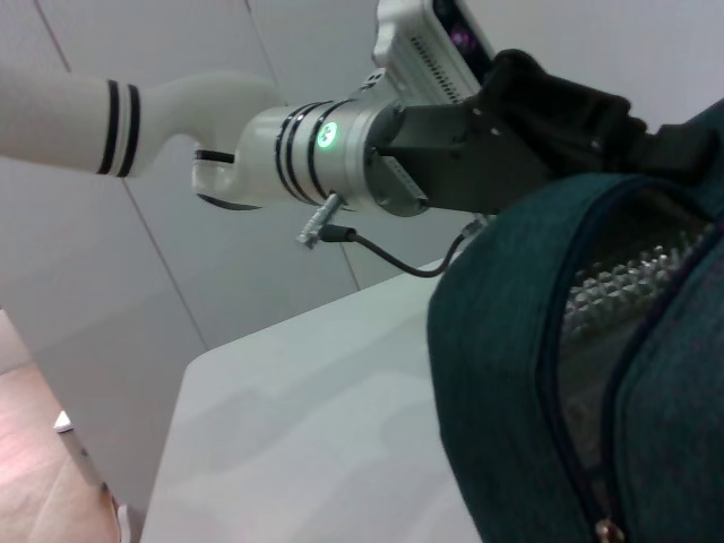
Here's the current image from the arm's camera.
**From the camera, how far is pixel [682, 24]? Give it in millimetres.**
Seen from the camera, pixel [682, 24] lies at a depth of 649mm.

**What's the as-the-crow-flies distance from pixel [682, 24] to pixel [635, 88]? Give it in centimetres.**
Between pixel [682, 24] and pixel [635, 88], the distance is 12.2cm.

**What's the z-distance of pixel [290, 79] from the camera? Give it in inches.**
Pixel [290, 79] lies at roughly 48.5in from the camera.

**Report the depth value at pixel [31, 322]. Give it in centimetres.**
Seen from the camera, pixel [31, 322] lies at a depth of 140.7cm.

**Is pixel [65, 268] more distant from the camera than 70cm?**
yes

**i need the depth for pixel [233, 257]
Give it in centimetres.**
Relative to the camera, pixel [233, 257] sits at a depth of 137.1cm.

